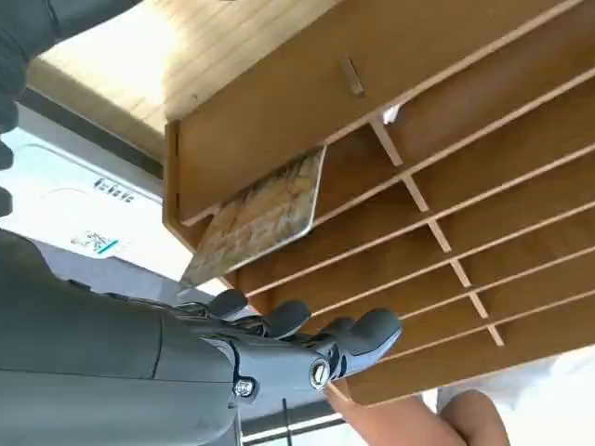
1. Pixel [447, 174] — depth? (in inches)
approx. 6.9in
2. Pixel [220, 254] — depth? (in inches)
approx. 5.2in
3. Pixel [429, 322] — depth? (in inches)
approx. 8.8in
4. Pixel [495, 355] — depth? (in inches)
approx. 8.9in
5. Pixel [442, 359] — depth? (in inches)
approx. 9.4in
